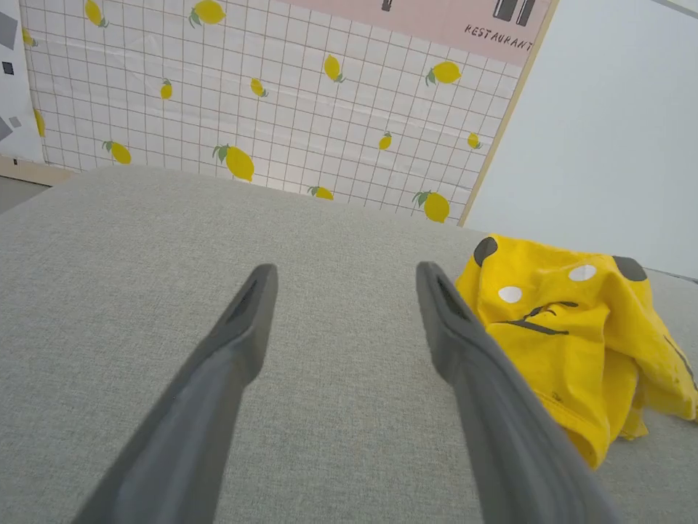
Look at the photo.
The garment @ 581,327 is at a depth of 22.8 centimetres.
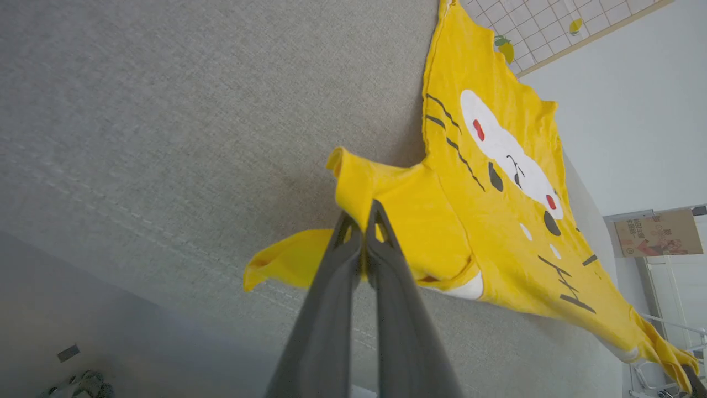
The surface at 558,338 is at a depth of 33.3 centimetres.
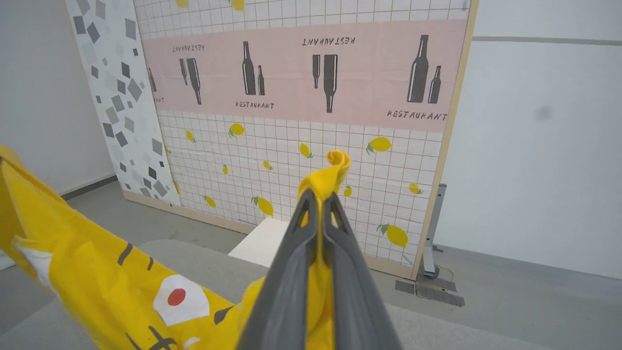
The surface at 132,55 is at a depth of 106.0 centimetres.
